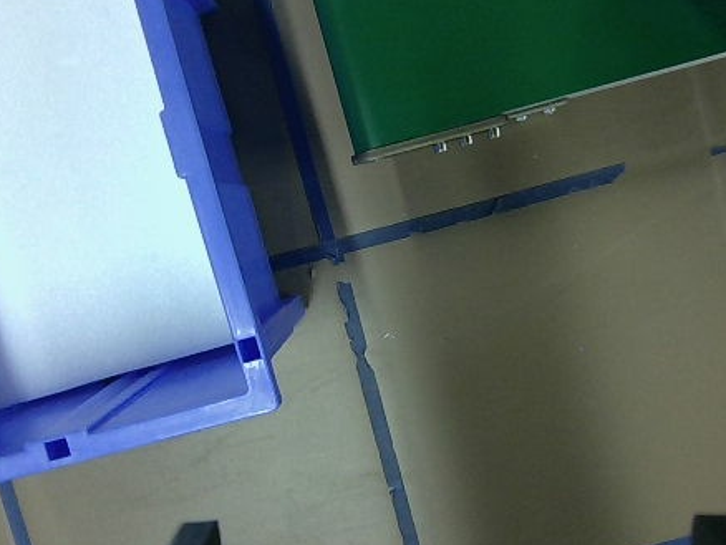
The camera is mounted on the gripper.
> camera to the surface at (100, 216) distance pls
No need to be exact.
approx. 18 in
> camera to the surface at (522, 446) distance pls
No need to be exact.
approx. 19 in
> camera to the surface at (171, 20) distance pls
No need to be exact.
approx. 13 in
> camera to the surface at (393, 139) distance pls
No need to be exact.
approx. 15 in
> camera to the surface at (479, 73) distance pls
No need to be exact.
approx. 15 in
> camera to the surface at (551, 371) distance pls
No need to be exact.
approx. 19 in
